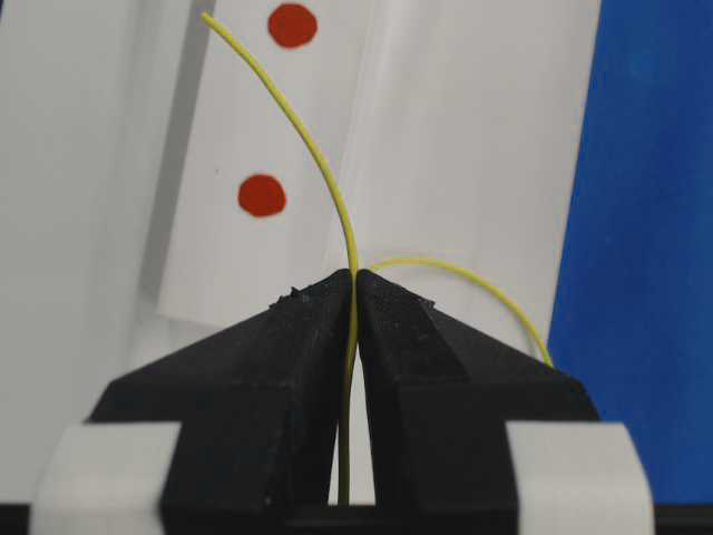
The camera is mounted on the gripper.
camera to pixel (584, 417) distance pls 2.8 in.
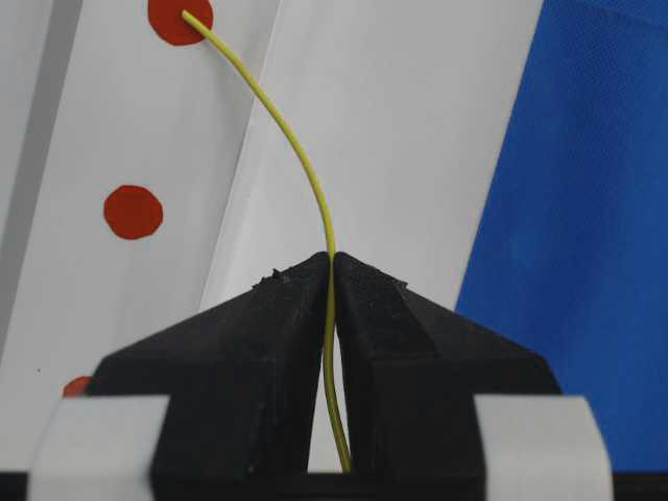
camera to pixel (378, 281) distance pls 5.1 in.
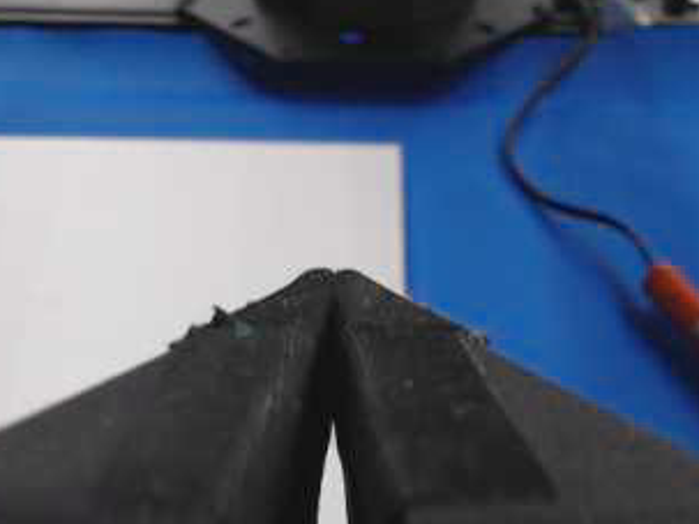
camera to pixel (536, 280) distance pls 22.6 in.
